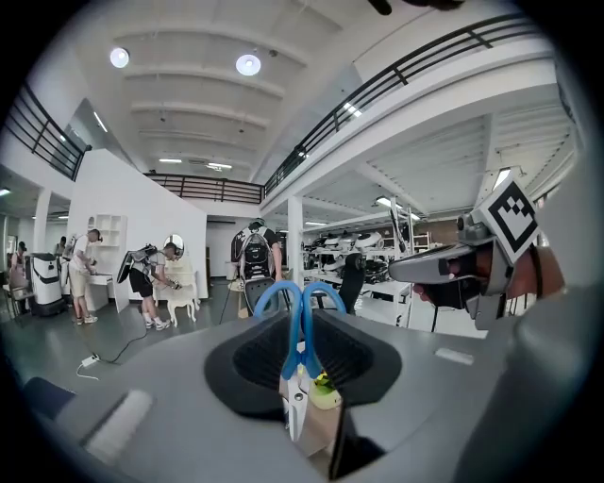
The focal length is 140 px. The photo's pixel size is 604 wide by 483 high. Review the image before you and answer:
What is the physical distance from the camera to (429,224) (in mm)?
5027

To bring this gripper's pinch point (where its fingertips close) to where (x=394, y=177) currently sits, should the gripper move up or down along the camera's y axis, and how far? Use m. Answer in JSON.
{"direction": "up", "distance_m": 1.396}

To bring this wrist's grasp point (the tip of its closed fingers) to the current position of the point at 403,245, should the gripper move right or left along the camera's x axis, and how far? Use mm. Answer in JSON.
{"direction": "right", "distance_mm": 1031}

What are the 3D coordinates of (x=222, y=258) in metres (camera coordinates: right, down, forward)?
(-3.110, 0.701, 5.108)

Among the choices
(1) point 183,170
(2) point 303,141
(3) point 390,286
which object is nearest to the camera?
(3) point 390,286

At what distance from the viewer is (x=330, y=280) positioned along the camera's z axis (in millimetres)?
2143

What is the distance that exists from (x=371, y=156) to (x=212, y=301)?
13.572 feet

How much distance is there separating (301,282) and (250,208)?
3.400 meters

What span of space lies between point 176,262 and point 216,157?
6.319 m

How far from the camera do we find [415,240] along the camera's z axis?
5456 millimetres

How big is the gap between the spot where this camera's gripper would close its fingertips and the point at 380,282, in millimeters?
1921

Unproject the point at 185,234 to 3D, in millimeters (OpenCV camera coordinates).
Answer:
(-2544, -143, 2602)

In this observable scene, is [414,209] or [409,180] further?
[414,209]

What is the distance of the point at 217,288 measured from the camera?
3980 mm

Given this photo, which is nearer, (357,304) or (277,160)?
(357,304)

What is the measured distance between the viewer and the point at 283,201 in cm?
339.8

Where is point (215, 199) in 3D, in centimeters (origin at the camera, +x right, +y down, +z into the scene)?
(-293.5, -141.1, 431.1)

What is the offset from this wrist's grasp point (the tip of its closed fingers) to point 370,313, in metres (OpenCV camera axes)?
(0.875, 0.890, 1.518)

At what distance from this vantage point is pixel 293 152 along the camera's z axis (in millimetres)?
3343

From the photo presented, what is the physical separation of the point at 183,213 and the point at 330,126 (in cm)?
362.7

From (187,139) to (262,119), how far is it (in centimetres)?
346.8

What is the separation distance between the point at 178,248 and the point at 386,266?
3.875 meters

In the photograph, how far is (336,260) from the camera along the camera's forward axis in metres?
2.474

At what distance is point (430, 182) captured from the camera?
254.0 centimetres

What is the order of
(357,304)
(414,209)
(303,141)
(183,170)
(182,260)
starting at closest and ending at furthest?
(357,304) < (182,260) < (303,141) < (414,209) < (183,170)

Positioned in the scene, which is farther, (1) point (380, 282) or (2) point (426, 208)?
(2) point (426, 208)

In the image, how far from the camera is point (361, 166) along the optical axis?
2.043m
